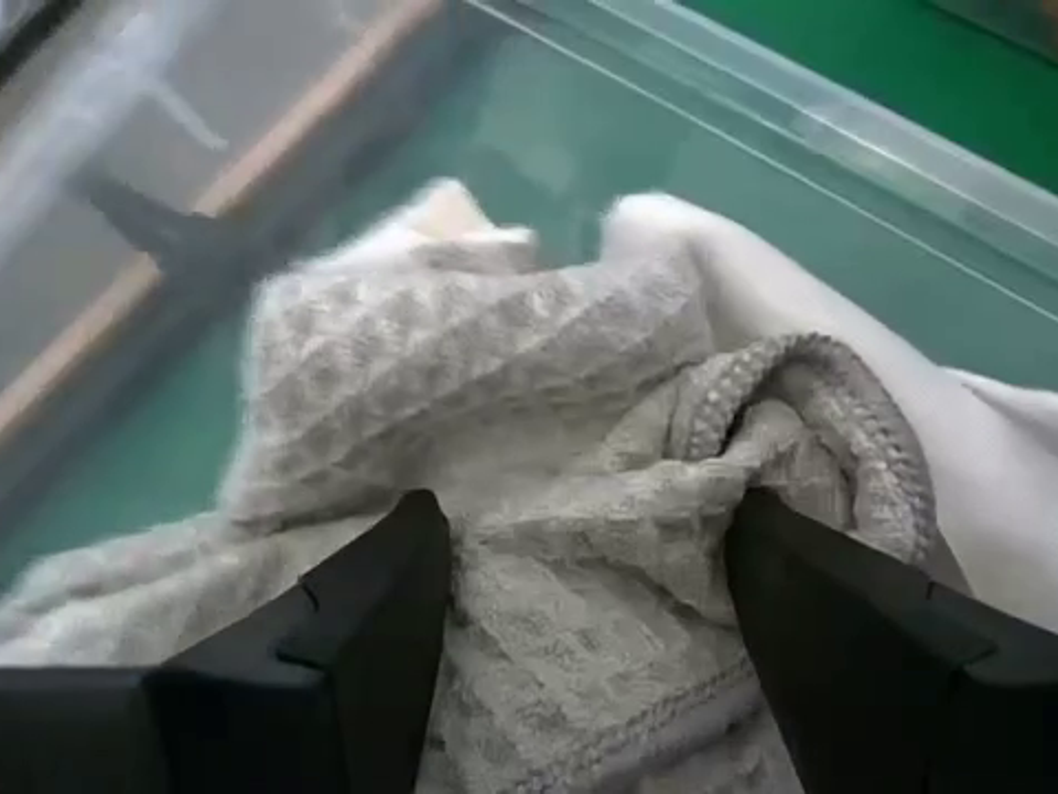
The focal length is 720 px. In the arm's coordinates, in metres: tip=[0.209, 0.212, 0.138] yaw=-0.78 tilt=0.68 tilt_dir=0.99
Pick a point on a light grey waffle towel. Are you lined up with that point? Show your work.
Light grey waffle towel: pixel (578, 596)
Going straight down, the gripper lands at: (586, 528)
Gap right in the image ≈ -0.001 m
Gap up in the image ≈ -0.011 m
Image right, in the arm's axes = (cos(yaw), sin(yaw)) = (cos(-0.78), sin(-0.78)) = (0.711, -0.703)
Image up, in the arm's axes = (-sin(yaw), cos(yaw)) = (0.703, 0.711)
Move = gap right × image right + gap up × image up = -0.001 × (0.711, -0.703) + (-0.011) × (0.703, 0.711) = (-0.008, -0.007) m
New position = tip + move = (0.209, 0.212) + (-0.008, -0.007) = (0.201, 0.205) m
Distance to move = √((-0.008)² + (-0.007)²) = 0.011 m
Lined up (within 0.02 m)? 0.011 < 0.02, so yes
